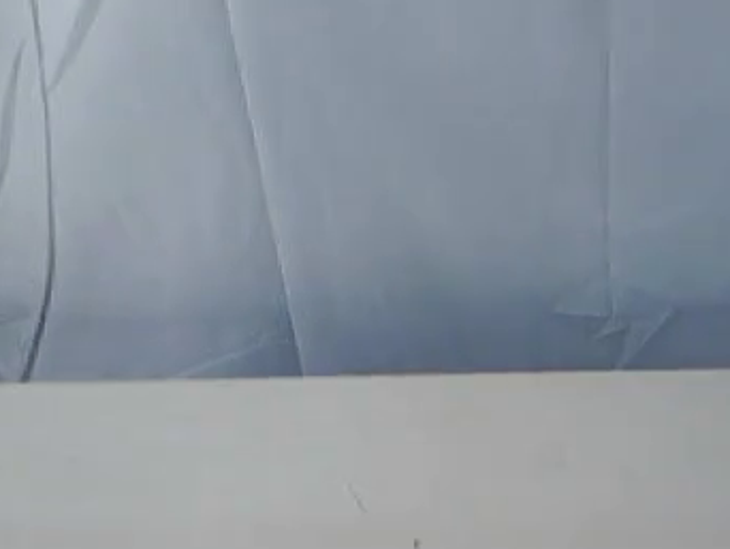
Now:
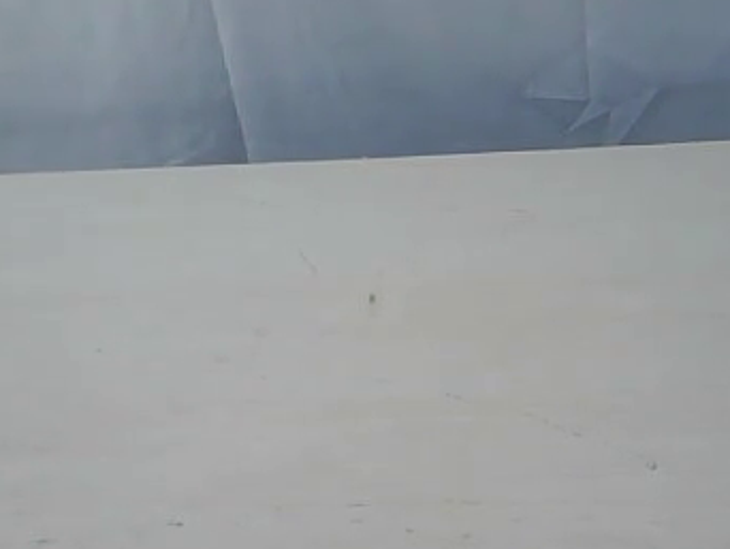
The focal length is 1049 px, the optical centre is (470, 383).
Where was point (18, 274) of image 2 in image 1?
[95, 502]
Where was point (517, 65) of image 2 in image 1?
[546, 287]
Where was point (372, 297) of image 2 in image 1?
[413, 546]
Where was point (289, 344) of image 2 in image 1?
out of view
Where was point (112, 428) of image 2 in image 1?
out of view
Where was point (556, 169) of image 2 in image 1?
[579, 398]
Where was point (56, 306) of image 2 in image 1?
[131, 542]
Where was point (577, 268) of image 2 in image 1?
[597, 520]
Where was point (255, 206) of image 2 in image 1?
[306, 428]
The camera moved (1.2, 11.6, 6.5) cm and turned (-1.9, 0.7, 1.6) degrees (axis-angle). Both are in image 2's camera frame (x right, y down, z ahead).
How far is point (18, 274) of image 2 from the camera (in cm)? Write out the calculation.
Match in image 1: (95, 502)
Lens distortion: small
With the camera's turn undone = (95, 502) rotated by (1.9, -0.7, -1.6) degrees = (85, 478)
Parallax in y = 478 - 274 = 204 px
Pixels from centre = 478 - 383 = 95 px
Depth = (focal length * move down - pixels from centre * move ahead) / parallax = (1049 * 11.6 - 95 * 6.5) / 204 = (12168.4 - 617.5) / 204 = 11550.9 / 204 = 56.6 cm
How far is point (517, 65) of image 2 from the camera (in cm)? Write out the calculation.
Match in image 1: (546, 287)
Lens distortion: small
With the camera's turn undone = (546, 287) rotated by (1.9, -0.7, -1.6) degrees = (530, 250)
Parallax in y = 250 - 65 = 185 px
Pixels from centre = 250 - 383 = -133 px
Depth = (focal length * move down - pixels from centre * move ahead) / parallax = (1049 * 11.6 - (-133) * 6.5) / 185 = (12168.4 - (-864.5)) / 185 = 13032.9 / 185 = 70.4 cm
